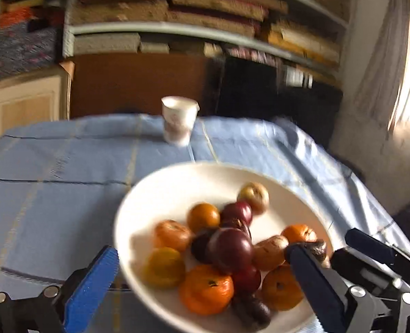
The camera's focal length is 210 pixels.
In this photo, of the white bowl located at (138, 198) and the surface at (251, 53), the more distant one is the surface at (251, 53).
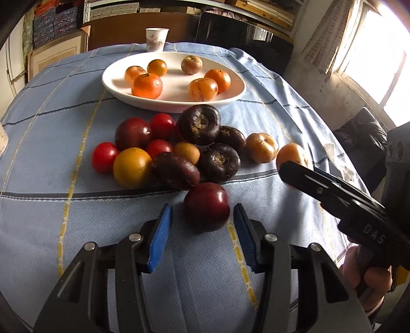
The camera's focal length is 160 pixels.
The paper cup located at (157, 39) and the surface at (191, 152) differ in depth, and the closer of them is the surface at (191, 152).
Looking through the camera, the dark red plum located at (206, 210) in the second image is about 0.11 metres away.
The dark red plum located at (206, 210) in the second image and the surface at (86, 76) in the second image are 0.39 metres apart.
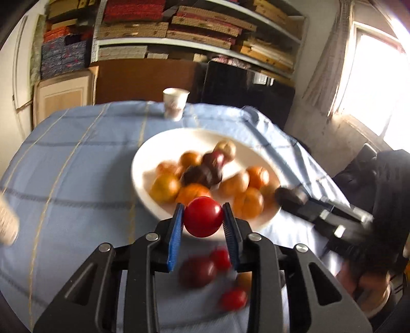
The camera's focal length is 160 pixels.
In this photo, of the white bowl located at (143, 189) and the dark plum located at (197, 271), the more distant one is the white bowl.
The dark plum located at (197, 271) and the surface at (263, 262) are 0.09 metres apart.
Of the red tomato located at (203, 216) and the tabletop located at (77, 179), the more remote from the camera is the tabletop.
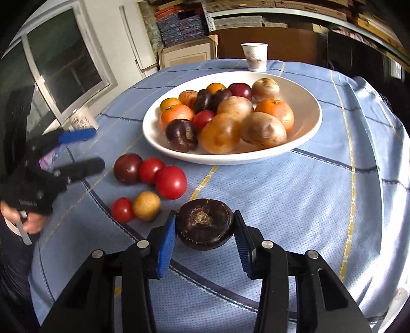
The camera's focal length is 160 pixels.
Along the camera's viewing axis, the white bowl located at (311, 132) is 0.12 metres out.
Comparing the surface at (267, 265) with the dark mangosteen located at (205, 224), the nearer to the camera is the surface at (267, 265).
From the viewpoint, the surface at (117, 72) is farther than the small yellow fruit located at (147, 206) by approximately 0.89 metres.
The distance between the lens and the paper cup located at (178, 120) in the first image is 0.40 metres.
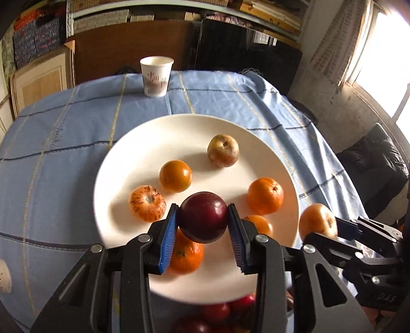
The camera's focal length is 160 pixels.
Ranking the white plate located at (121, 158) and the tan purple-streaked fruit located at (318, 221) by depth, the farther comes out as the white plate.
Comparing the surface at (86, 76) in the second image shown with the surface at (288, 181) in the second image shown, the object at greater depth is the surface at (86, 76) in the second image shown.
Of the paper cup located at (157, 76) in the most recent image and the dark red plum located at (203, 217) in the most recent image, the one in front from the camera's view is the dark red plum.
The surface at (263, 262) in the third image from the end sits 0.06 metres from the camera.
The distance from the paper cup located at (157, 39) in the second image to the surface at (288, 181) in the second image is 0.50 metres.
